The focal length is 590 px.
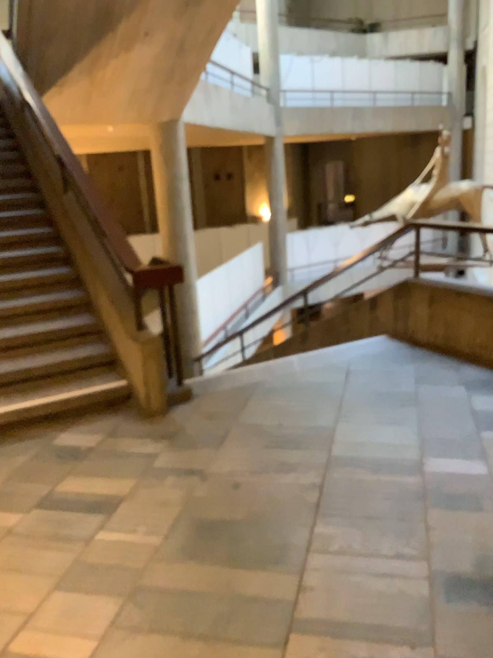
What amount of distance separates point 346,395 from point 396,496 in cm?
125

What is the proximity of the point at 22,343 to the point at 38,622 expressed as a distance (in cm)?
251

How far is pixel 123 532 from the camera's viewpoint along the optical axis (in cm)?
256

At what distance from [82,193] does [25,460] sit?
6.27ft

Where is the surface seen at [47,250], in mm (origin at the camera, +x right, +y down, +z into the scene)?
(-1622, -636, 4812)

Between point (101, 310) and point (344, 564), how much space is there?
2323mm

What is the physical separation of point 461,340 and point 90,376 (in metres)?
2.65

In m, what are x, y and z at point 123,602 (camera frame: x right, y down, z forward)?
(-0.44, 0.98, 2.13)

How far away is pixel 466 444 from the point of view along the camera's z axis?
10.1 feet

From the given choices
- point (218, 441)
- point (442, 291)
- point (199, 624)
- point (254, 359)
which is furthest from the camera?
point (254, 359)

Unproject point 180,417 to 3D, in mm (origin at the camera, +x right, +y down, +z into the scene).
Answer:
(-412, 553, 3708)

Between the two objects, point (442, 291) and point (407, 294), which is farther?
point (407, 294)

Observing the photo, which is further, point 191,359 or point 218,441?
point 191,359

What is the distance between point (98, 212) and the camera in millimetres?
4131

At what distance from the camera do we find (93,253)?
4.18 metres

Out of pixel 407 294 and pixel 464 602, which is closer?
pixel 464 602

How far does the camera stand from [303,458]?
3.08 meters

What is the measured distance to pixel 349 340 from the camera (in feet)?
16.3

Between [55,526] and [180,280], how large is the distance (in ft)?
5.46

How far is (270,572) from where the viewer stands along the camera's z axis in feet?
7.36

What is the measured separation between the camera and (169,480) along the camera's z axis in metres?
2.95

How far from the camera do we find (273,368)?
4.53 m

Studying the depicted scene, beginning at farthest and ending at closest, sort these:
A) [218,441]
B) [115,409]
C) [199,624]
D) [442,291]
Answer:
1. [442,291]
2. [115,409]
3. [218,441]
4. [199,624]
